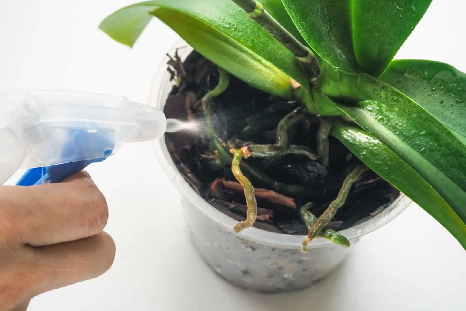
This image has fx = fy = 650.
What depth would a depth sensor at the camera report for the pot rim? (Unit: centimetres) -> About 28 centimeters.
What's the depth to the green root at (225, 152)? (Unit: centimetres) -> Maybe 29 centimeters.
What's the as-the-crow-flies distance from the blue trigger at (72, 153) to the pot rim at (226, 220)? (Unit: centimetres) -> The distance is about 8 centimeters.
